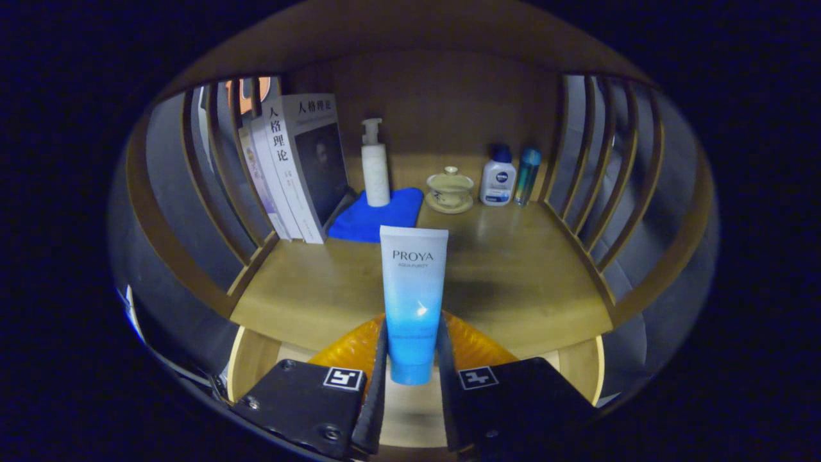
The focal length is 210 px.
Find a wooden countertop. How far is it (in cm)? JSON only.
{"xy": [513, 282], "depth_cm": 23.0}
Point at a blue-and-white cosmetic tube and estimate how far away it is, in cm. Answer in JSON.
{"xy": [412, 289], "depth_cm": 11.6}
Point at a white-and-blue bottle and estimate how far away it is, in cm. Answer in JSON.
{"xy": [498, 179], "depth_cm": 33.0}
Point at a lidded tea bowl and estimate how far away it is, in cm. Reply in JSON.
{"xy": [450, 189], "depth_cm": 32.6}
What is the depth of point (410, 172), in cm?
37.8
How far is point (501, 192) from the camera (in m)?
0.345
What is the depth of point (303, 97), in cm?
18.4
